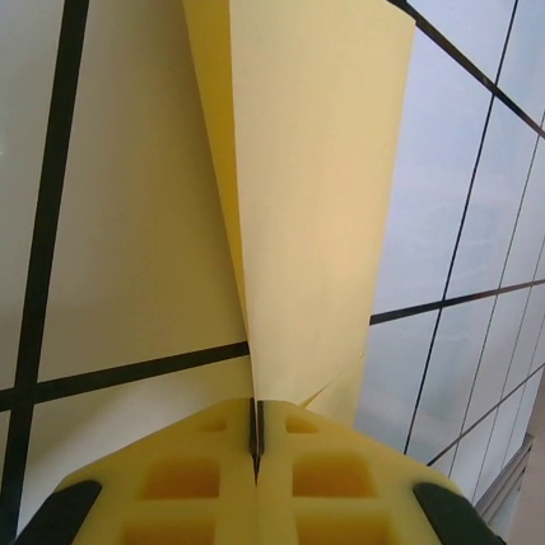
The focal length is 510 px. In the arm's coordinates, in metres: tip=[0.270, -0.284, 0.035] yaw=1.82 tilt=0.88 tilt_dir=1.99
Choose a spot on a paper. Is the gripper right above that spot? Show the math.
Paper: at (316, 51)
Where the gripper would land: (166, 374)
Gap right in the picture: about 0.047 m
Gap up in the picture: about 0.066 m
Picture right, in the arm's axes = (cos(yaw), sin(yaw)) = (cos(1.82), sin(1.82)) = (-0.247, 0.969)
Picture up, in the arm's axes = (-sin(yaw), cos(yaw)) = (-0.969, -0.247)
Move = gap right * picture right + gap up * picture up = 0.047 * (-0.247, 0.969) + 0.066 * (-0.969, -0.247) = (-0.076, 0.029) m
Target = tip + move = (0.270, -0.284) + (-0.076, 0.029) = (0.194, -0.255) m
Distance to move = sqrt((-0.076)^2 + 0.029^2) = 0.081 m
Lined up (within 0.02 m)? 0.081 >= 0.02, so no
